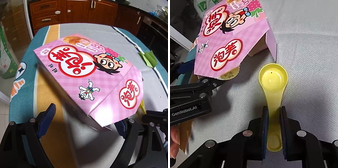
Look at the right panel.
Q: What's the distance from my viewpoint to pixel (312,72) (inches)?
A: Pixel (312,72) is at a depth of 5.1 inches.
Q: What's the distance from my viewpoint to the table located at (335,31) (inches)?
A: The table located at (335,31) is at a depth of 5.1 inches.
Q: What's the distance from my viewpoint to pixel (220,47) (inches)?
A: Pixel (220,47) is at a depth of 5.6 inches.
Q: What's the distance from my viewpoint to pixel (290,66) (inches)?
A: Pixel (290,66) is at a depth of 5.7 inches.
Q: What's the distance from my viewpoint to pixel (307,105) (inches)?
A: Pixel (307,105) is at a depth of 4.8 inches.
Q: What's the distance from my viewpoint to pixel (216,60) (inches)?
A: Pixel (216,60) is at a depth of 5.4 inches.
